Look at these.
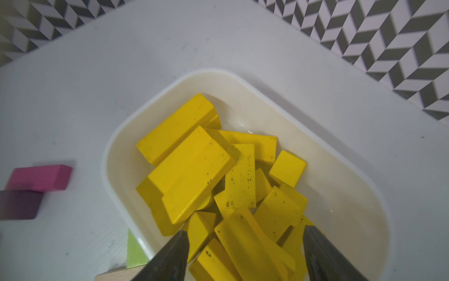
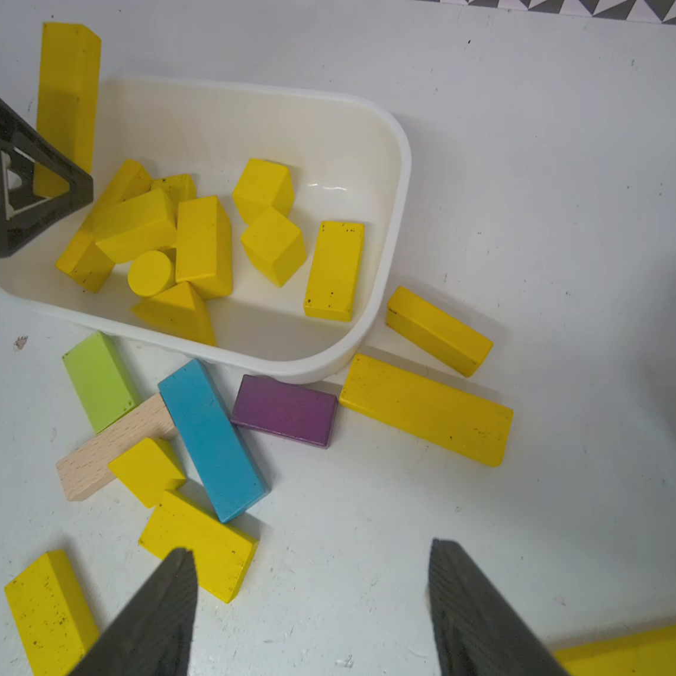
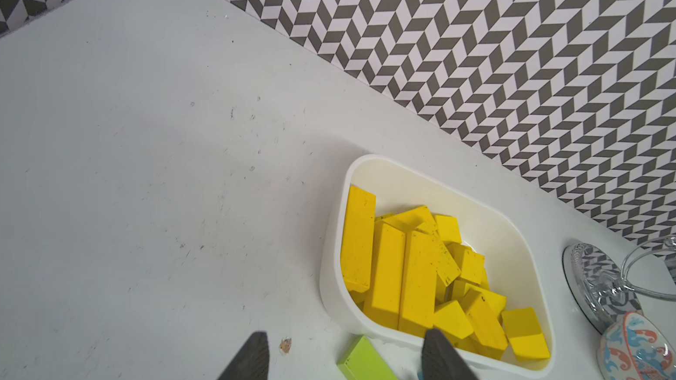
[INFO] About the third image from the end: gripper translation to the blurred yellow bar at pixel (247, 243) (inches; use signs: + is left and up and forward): -0.2, -1.4, +0.8
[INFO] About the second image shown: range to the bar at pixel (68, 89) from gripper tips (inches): 10.0
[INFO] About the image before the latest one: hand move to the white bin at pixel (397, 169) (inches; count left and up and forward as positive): -2.4, +2.6, +7.2
